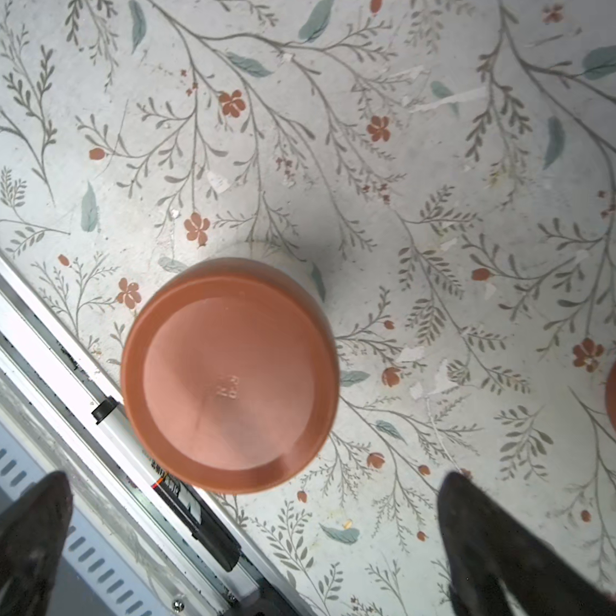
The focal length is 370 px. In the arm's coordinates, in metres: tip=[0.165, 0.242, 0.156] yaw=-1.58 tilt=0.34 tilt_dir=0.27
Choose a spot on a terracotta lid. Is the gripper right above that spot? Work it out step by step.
Terracotta lid: at (228, 362)
Going straight down, the gripper lands at: (270, 425)
Gap right in the picture ≈ -0.014 m
Gap up in the picture ≈ 0.021 m
Picture right, in the arm's axes = (cos(yaw), sin(yaw)) = (cos(-1.58), sin(-1.58)) = (-0.009, -1.000)
Picture up, in the arm's axes = (-sin(yaw), cos(yaw)) = (1.000, -0.009)
Move = gap right * picture right + gap up * picture up = -0.014 * (-0.009, -1.000) + 0.021 * (1.000, -0.009) = (0.021, 0.014) m
Target = tip + move = (0.165, 0.242) + (0.021, 0.014) = (0.186, 0.256) m
Length of the move = sqrt(0.021^2 + 0.014^2) = 0.025 m
Lined up (within 0.02 m)? 0.025 >= 0.02, so no
